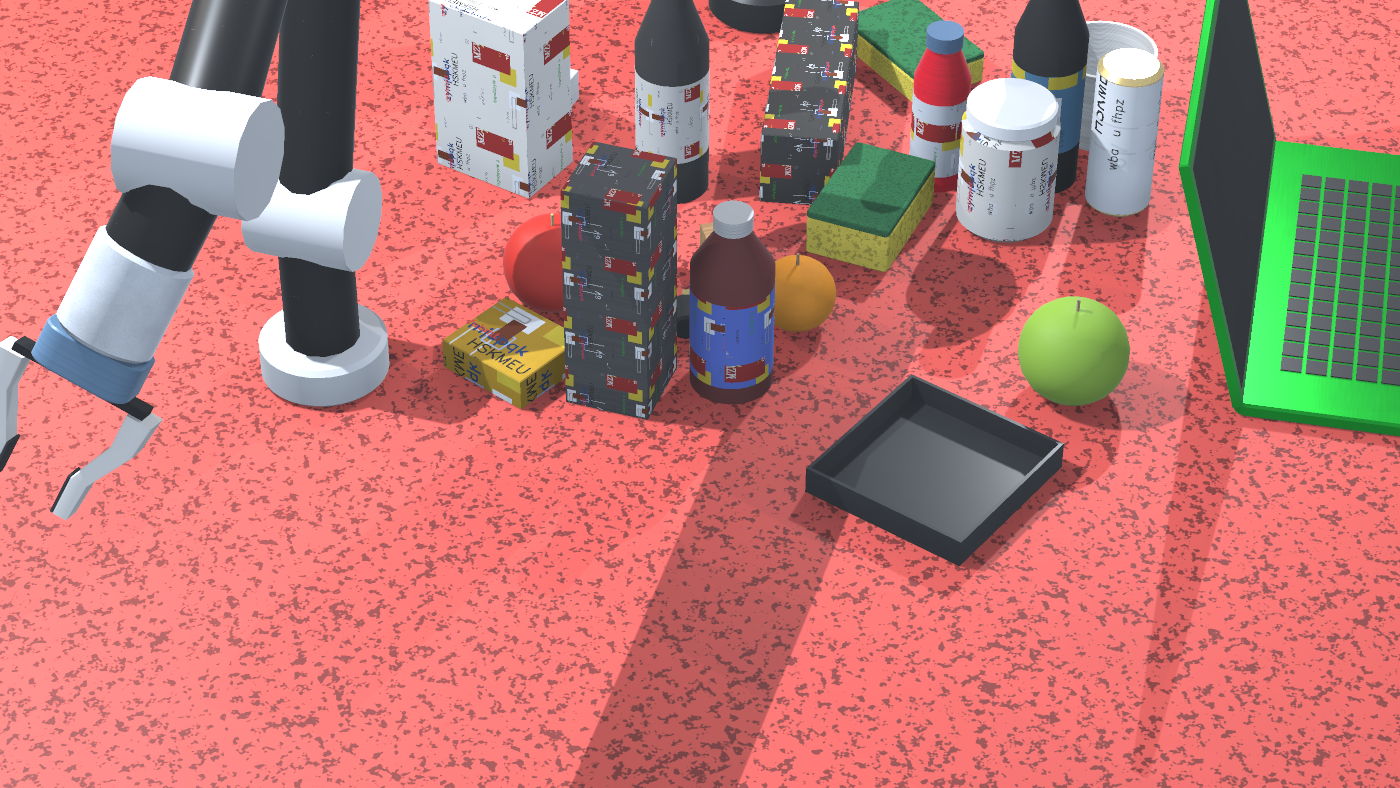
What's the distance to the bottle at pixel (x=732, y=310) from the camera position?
Approximately 2.42 m.
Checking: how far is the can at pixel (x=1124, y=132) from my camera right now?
Approximately 2.61 m.
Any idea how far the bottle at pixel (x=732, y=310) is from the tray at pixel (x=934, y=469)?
That's roughly 0.19 m.
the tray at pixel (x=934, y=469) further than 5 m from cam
No.
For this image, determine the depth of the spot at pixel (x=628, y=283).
Depth: 2.39 m.
